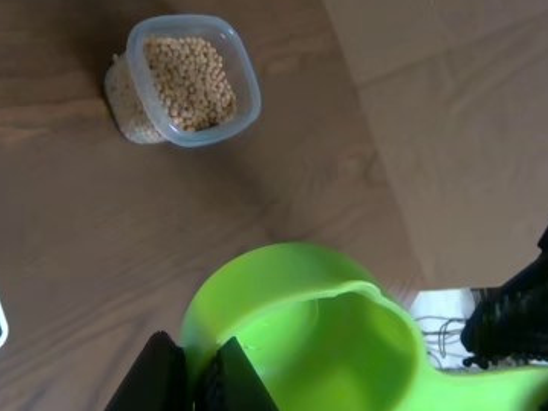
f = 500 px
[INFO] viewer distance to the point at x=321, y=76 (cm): 83.1
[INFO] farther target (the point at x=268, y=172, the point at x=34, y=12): point at x=268, y=172
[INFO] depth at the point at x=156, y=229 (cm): 46.6
